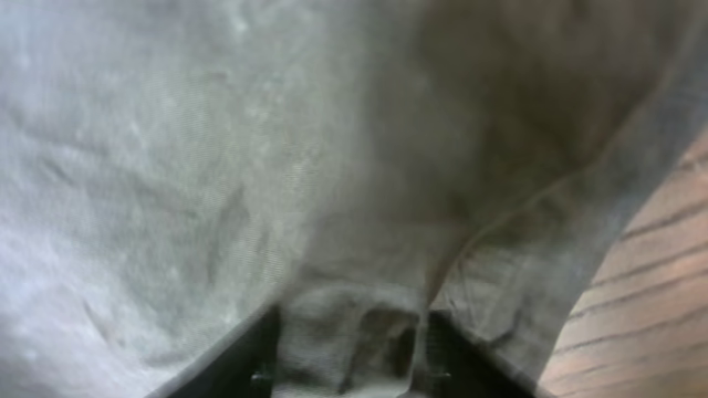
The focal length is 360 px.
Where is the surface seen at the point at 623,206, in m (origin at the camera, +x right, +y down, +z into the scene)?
(0.070, 0.002, 0.091)

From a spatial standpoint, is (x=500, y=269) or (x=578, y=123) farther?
(x=500, y=269)

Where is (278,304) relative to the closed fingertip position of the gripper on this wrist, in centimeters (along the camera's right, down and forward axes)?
(-2.4, 0.1, 2.4)

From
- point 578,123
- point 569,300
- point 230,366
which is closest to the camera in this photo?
point 230,366

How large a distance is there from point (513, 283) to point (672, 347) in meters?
0.05

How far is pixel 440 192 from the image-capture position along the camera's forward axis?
0.336 feet

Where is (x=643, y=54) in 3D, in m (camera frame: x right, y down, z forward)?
(0.064, -0.031, 0.077)

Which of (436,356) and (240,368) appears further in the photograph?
(436,356)

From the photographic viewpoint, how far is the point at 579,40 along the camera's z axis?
0.257 ft

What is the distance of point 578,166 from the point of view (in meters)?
0.09

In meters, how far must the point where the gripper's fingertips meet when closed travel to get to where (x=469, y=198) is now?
0.05

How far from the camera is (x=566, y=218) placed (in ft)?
0.32

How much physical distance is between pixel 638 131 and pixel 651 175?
0.039ft

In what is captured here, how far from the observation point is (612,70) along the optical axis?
80 mm

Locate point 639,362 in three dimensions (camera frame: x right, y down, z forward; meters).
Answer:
(0.089, 0.050, 0.109)

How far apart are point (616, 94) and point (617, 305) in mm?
62

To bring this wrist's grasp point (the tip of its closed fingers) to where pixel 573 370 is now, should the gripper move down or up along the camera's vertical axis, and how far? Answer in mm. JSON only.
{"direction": "down", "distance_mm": 22}

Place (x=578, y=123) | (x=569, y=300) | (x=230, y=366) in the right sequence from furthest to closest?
(x=569, y=300) → (x=578, y=123) → (x=230, y=366)

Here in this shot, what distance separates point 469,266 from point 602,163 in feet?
0.15

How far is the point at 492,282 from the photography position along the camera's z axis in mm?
109

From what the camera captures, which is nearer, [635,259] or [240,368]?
[240,368]

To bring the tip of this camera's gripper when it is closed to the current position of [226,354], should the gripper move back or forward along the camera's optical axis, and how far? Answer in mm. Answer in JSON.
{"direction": "back", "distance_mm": 28}

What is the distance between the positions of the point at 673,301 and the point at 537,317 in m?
0.04

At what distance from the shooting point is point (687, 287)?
3.76 inches

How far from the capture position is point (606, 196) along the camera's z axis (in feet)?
0.30

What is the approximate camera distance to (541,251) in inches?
4.02

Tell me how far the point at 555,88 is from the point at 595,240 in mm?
44
